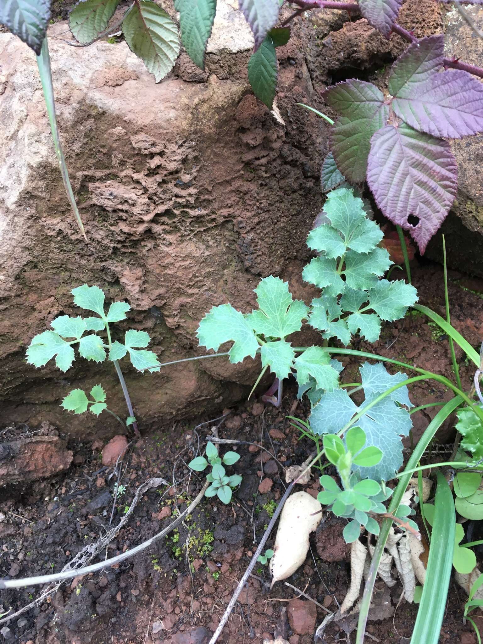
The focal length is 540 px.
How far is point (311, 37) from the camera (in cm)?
38.5
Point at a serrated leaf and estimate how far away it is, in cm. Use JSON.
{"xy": [412, 178], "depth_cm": 30.2}
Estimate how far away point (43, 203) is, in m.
0.33
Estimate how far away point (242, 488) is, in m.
0.37
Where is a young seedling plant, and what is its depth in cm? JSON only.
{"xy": [93, 348], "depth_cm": 34.0}
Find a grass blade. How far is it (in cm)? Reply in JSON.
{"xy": [54, 125], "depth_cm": 26.7}
